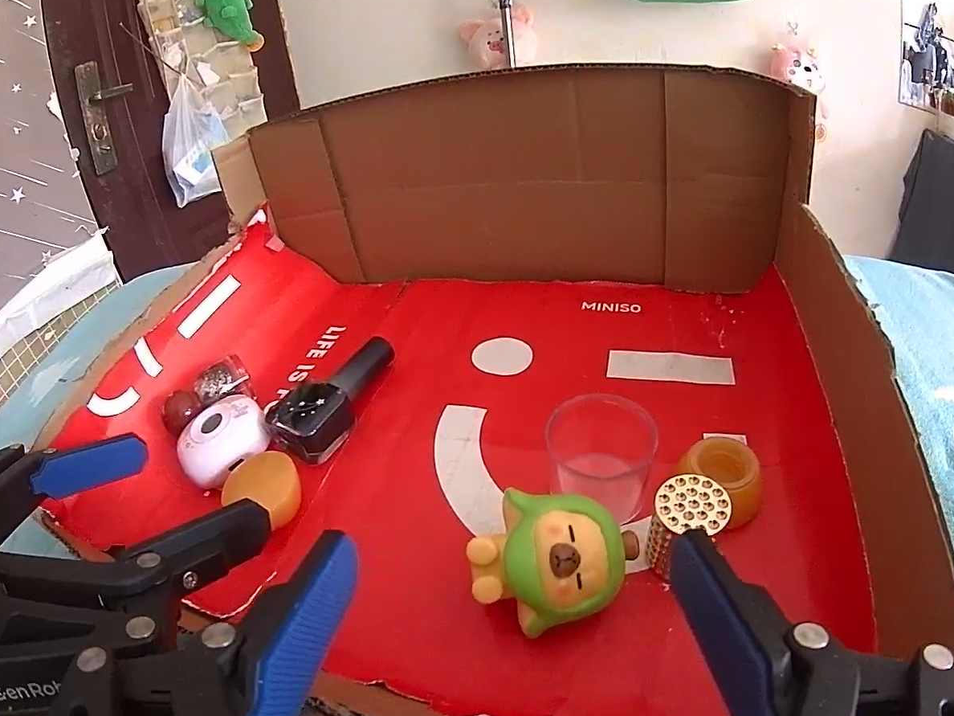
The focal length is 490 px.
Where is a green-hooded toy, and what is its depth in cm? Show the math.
Pixel: (561, 553)
Edges: (518, 603), (590, 499)
Span in pixels = sqrt((590 - 518)^2 + (603 - 499)^2) = 126 px
Real span ≈ 3.8 cm
Depth = focal length * real span / span in pixels = 490 * 3.8 / 126 = 14.8 cm
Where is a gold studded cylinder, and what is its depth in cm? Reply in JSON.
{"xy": [686, 502], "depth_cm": 14.8}
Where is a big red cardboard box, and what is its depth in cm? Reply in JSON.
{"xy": [673, 176], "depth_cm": 24.1}
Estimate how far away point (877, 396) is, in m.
0.12
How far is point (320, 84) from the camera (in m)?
1.18
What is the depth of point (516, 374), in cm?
25.0
